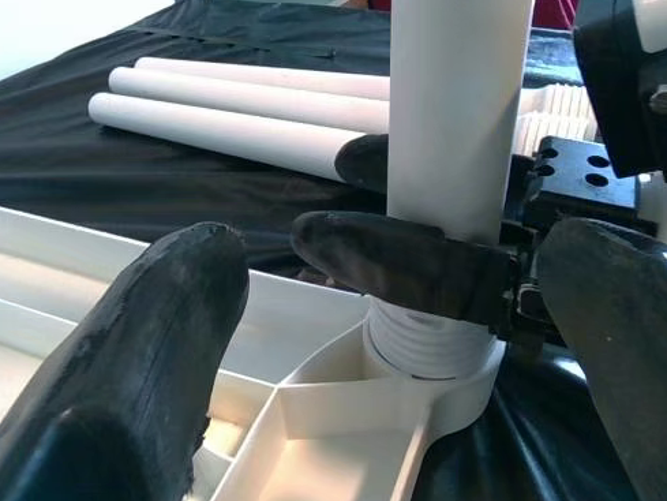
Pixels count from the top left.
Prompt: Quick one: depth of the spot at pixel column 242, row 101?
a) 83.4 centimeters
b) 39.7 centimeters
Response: b

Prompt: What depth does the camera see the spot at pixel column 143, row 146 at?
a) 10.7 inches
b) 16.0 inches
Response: b

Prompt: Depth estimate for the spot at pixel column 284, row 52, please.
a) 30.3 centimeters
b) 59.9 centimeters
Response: b

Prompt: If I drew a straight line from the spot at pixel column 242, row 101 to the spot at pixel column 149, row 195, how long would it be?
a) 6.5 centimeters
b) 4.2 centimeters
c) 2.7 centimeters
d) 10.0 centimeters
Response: d

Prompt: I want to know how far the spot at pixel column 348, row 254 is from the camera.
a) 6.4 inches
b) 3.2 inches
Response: a

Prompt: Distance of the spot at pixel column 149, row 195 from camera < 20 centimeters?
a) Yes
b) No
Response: b

